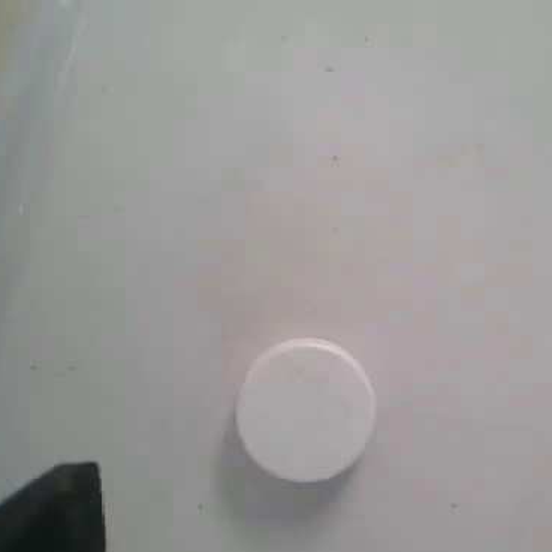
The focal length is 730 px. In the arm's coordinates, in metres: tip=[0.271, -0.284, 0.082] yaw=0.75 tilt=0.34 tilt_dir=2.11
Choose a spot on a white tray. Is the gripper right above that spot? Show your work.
White tray: pixel (439, 187)
Spot straight below the gripper: (321, 432)
Offset right in the image ≈ 0.036 m
Offset up in the image ≈ 0.071 m
Image right, in the arm's axes = (cos(yaw), sin(yaw)) = (cos(0.75), sin(0.75)) = (0.732, 0.682)
Image up, in the arm's axes = (-sin(yaw), cos(yaw)) = (-0.682, 0.732)
Move = offset right × image right + offset up × image up = 0.036 × (0.732, 0.682) + 0.071 × (-0.682, 0.732) = (-0.022, 0.077) m
Target = tip + move = (0.271, -0.284) + (-0.022, 0.077) = (0.249, -0.207) m
Distance to move = √((-0.022)² + 0.077²) = 0.080 m
Lined up (within 0.02 m)? 0.080 ≥ 0.02, so no
